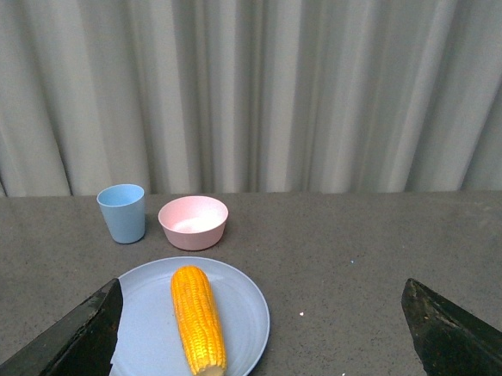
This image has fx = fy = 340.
- Wrist-cam up/down from the tool axis toward the corn near <198, 322>: down
- the corn near <198, 322> distance along gripper axis: 19.0 centimetres
- left or right from the jaws to the corn near <198, 322>: left
